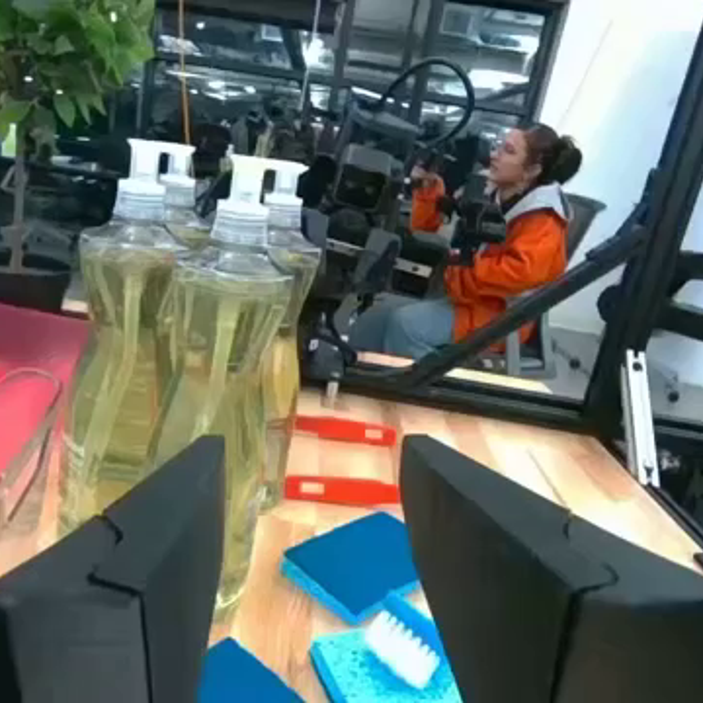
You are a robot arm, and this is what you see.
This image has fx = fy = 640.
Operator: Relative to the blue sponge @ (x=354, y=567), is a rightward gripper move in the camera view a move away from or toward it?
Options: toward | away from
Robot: toward
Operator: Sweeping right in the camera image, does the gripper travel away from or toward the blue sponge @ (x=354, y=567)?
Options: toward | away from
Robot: toward
